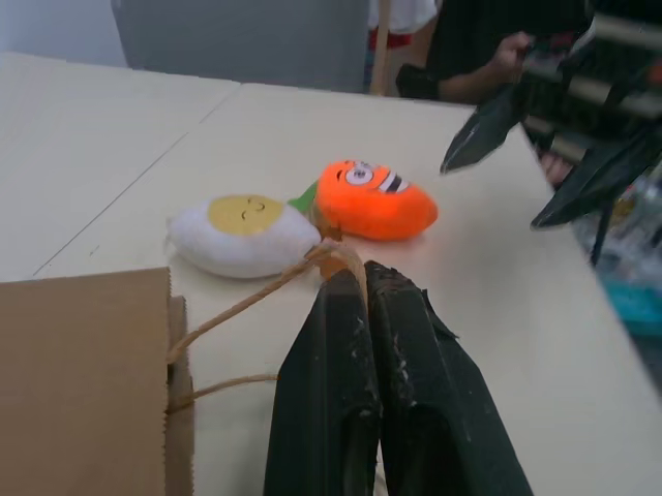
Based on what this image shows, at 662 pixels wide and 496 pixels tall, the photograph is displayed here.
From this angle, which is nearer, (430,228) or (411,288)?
(411,288)

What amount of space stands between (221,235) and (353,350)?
0.648 ft

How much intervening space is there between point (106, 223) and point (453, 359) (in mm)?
311

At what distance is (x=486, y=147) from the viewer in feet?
0.687

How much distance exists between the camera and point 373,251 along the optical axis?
30.2 cm

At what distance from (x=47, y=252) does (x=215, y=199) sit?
0.127 meters

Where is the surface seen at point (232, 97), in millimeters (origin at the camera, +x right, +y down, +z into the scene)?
(-134, -198, 527)

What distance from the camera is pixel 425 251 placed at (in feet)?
1.015

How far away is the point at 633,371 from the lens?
246mm

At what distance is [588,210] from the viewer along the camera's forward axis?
17.2 centimetres

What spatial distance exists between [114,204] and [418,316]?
32.4cm

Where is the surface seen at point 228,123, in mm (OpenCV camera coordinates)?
(-123, -145, 464)

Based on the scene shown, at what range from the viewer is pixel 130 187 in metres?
0.346

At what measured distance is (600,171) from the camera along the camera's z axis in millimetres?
172

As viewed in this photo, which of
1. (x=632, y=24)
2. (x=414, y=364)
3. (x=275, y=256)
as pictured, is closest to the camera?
(x=414, y=364)

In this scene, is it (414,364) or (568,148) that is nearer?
(414,364)

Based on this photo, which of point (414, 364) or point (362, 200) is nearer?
point (414, 364)

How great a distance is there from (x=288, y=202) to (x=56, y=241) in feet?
0.556

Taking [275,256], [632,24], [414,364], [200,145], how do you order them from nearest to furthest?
[414,364] < [632,24] < [275,256] < [200,145]

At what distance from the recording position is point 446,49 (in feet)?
2.966

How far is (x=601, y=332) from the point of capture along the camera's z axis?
0.268 meters

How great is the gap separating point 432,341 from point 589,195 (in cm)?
14.2

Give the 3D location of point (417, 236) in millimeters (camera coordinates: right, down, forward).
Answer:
(65, -11, 323)
